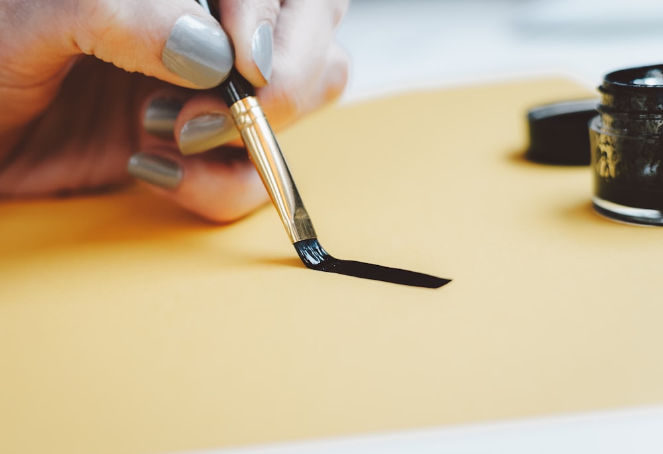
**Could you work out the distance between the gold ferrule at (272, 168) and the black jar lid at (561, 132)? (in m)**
0.088

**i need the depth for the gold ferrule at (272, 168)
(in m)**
0.225

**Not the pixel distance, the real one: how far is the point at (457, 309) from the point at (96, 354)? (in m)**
0.065

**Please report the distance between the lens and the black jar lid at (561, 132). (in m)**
0.277

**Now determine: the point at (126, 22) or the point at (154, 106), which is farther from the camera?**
point at (154, 106)

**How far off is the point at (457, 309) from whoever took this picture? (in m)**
0.196

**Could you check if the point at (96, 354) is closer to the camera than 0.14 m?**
No.

